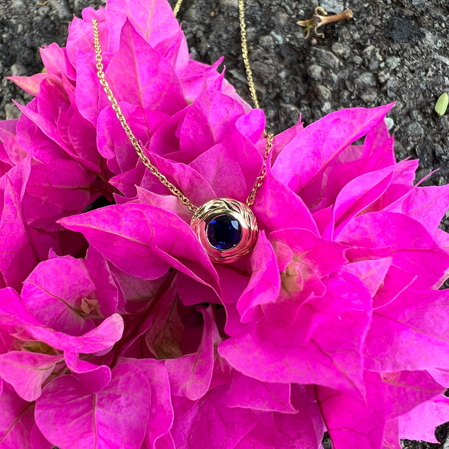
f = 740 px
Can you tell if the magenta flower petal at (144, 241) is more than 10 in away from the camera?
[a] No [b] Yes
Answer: [a] No
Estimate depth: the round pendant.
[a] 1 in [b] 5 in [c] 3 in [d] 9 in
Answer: [b] 5 in
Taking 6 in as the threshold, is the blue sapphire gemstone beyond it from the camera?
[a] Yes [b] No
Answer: [b] No
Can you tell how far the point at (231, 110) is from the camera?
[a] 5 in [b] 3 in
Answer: [a] 5 in
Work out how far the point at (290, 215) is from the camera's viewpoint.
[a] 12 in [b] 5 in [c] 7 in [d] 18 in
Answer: [b] 5 in
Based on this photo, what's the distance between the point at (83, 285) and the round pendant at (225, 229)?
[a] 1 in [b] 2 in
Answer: [a] 1 in
